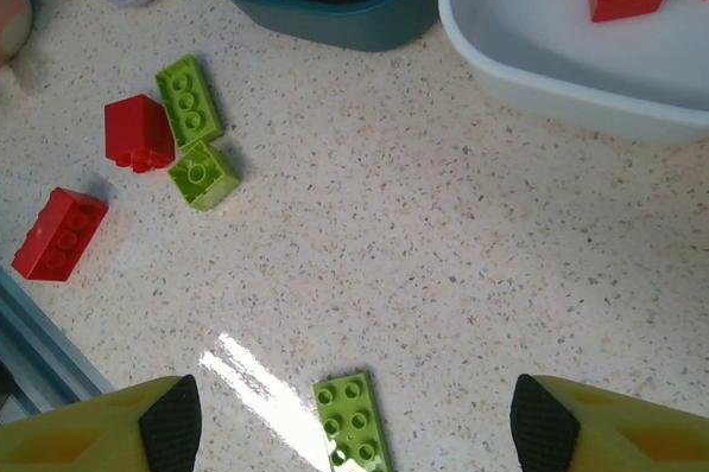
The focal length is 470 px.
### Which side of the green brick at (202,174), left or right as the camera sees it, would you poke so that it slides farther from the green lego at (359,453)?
right

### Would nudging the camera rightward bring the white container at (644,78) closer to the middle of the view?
yes

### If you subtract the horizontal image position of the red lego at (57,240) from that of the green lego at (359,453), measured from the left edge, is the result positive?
yes

